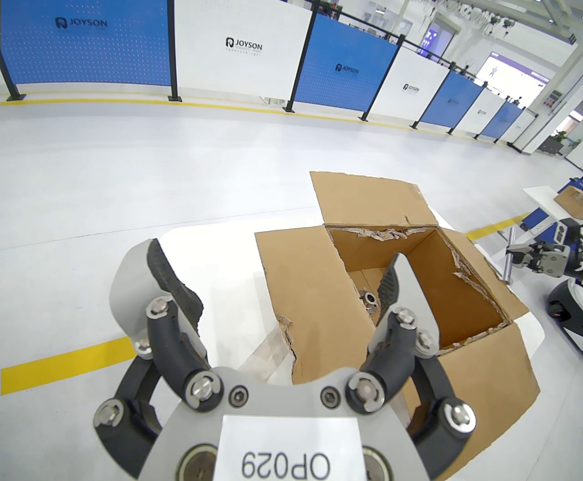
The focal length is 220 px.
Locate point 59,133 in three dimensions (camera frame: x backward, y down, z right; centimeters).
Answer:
(-155.0, -87.1, -173.4)

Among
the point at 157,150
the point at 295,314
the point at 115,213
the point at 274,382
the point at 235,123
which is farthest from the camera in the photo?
the point at 235,123

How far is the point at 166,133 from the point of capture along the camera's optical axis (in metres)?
1.868

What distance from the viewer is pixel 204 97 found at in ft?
8.040

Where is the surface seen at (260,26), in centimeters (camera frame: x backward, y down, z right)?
(-210.8, -225.3, -23.4)

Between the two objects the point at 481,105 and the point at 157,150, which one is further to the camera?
the point at 481,105

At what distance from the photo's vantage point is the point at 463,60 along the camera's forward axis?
3.518m

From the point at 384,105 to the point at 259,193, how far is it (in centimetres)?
309.8

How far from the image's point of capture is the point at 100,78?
1930 mm

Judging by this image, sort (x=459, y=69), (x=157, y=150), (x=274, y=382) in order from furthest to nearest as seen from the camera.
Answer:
(x=459, y=69)
(x=157, y=150)
(x=274, y=382)

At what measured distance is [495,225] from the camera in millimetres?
2321

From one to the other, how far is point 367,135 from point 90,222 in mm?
3298

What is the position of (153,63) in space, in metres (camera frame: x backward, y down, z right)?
(-2.017, -1.797, -1.280)

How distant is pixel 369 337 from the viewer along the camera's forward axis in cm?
26.3

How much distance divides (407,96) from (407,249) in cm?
411.7

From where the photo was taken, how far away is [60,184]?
4.150 feet

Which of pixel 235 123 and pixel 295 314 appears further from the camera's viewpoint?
pixel 235 123

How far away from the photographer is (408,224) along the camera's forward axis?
1.451 ft

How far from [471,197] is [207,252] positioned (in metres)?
3.348

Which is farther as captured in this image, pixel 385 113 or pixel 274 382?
pixel 385 113

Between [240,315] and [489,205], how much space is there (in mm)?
3565

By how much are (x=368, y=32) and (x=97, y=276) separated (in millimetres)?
3679

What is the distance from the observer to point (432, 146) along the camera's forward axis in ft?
11.421
